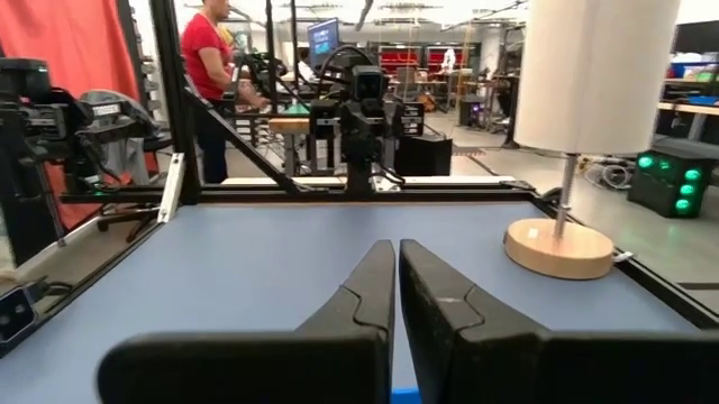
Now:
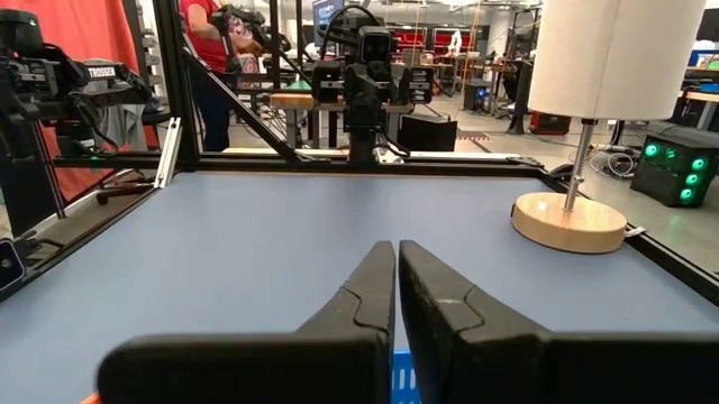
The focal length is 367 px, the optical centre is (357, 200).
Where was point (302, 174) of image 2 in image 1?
[301, 204]
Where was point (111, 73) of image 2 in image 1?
[115, 110]
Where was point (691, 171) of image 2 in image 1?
[685, 181]
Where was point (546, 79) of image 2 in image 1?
[528, 113]
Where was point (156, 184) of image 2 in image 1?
[160, 218]
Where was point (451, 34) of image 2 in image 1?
[443, 52]
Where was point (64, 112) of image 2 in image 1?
[70, 151]
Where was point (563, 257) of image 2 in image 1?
[554, 283]
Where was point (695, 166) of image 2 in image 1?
[690, 177]
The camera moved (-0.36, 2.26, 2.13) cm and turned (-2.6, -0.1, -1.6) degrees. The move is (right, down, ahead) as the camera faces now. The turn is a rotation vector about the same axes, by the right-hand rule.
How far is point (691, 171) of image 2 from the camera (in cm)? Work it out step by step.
In image 1: (685, 181)
Lens distortion: small
With the camera's turn undone = (685, 181) rotated by (2.6, 0.1, 1.6) degrees = (688, 173)
Parallax in x = 688 - 691 = -3 px, too small to triangulate
Depth ≈ 277.3 cm
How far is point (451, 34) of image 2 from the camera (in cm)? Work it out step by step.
In image 1: (443, 52)
Lens distortion: small
With the camera's turn undone = (443, 52) rotated by (2.6, 0.1, 1.6) degrees = (450, 35)
Parallax in x = 450 - 451 = -1 px, too small to triangulate
Depth ≈ 509.6 cm
